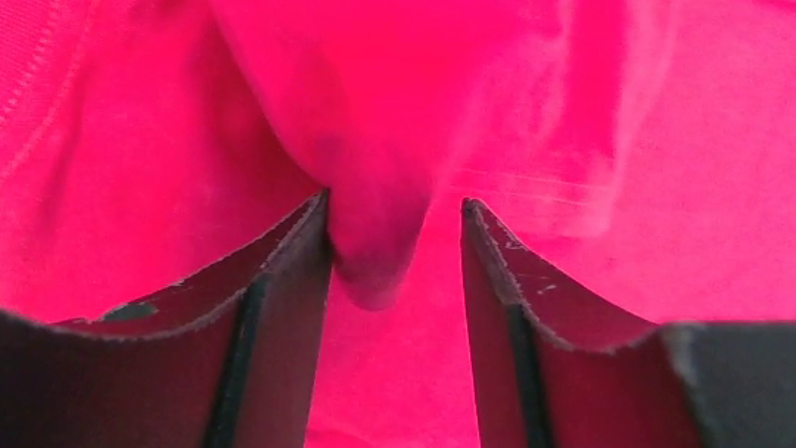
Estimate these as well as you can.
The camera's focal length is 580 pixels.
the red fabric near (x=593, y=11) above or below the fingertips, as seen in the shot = above
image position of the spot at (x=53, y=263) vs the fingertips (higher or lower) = lower
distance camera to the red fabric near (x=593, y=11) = 20.6cm
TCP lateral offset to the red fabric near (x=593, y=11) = 6.7cm to the right
